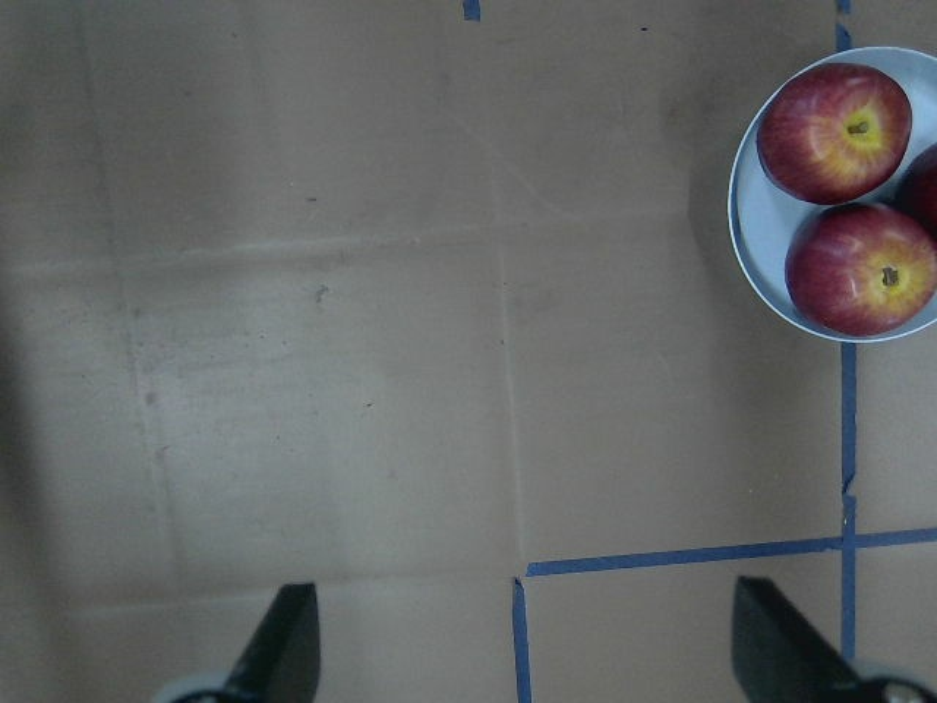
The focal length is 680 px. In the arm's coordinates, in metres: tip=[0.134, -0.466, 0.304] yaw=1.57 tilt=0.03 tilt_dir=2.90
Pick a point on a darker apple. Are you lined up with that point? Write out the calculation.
Darker apple: pixel (835, 131)
Spot straight below the gripper: (490, 405)
Gap right in the image ≈ 0.190 m
Gap up in the image ≈ 0.158 m
Image right, in the arm's axes = (cos(yaw), sin(yaw)) = (cos(1.57), sin(1.57)) = (0.001, 1.000)
Image up, in the arm's axes = (-sin(yaw), cos(yaw)) = (-1.000, 0.001)
Move = gap right × image right + gap up × image up = 0.190 × (0.001, 1.000) + 0.158 × (-1.000, 0.001) = (-0.158, 0.190) m
Target = tip + move = (0.134, -0.466) + (-0.158, 0.190) = (-0.024, -0.276) m
Length of the move = √((-0.158)² + 0.190²) = 0.247 m
Lined up (within 0.02 m)? 0.247 ≥ 0.02, so no
